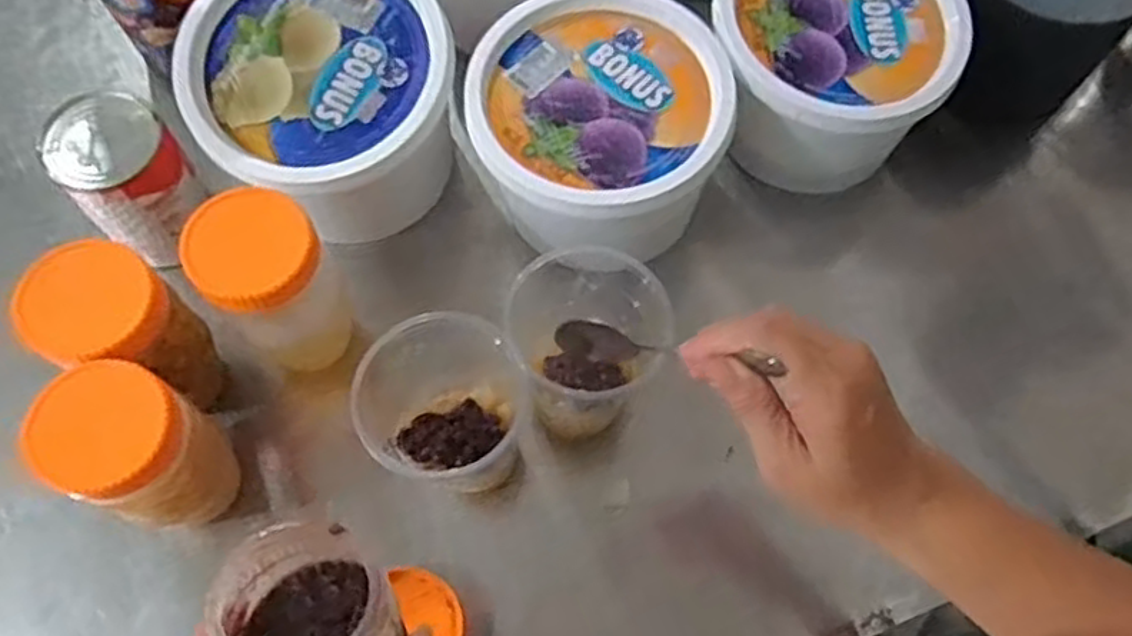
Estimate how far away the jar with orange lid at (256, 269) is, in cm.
52.8
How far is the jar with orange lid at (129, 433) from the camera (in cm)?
48.8
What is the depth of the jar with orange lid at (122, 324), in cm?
51.2
